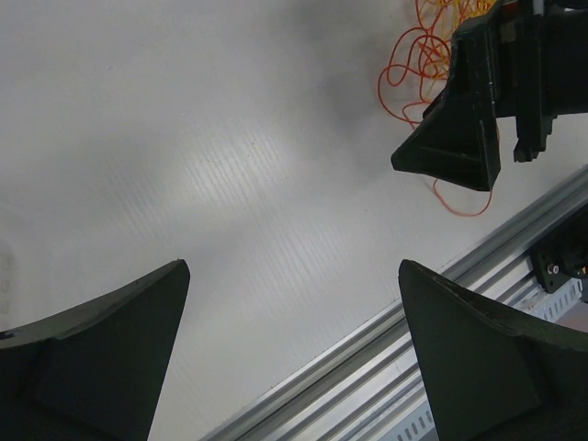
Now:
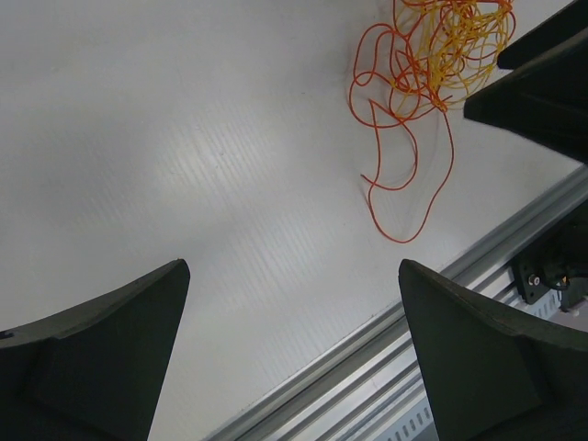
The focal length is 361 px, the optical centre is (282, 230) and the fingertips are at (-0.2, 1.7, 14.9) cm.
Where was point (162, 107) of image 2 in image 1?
[199, 101]
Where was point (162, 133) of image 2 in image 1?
[198, 125]
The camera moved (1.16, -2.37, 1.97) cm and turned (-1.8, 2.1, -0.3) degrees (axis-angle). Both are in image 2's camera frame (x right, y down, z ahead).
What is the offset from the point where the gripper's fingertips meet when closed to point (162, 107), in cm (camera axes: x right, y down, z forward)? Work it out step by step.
In image 1: (199, 101)
Lens distortion: small
With the camera's turn undone = (199, 101) rotated by (1.8, -2.1, 0.3) degrees = (185, 86)
Parallax in x = 185 - 162 = 23 px
Pixels from centre = 185 - 282 = -97 px
Depth = (focal length * move right - pixels from centre * move ahead) / parallax = (361 * 1.16 - (-97) * 1.97) / 23 = (418.76 - (-191.09)) / 23 = 609.85 / 23 = 26.5 cm
Right of the camera = (x - centre x) * depth / focal length = (162 - 282) * 26.5 / 361 = -8.8 cm
Down from the camera = (y - centre y) * depth / focal length = (107 - 230) * 26.5 / 361 = -9.0 cm
From the fingertips = (right, down, depth) - fingertips = (-8.8, -9.0, 26.5) - (-0.2, 1.7, 14.9) = (-8.6, -10.7, 11.6) cm
Would closing now pinch that exact spot? no
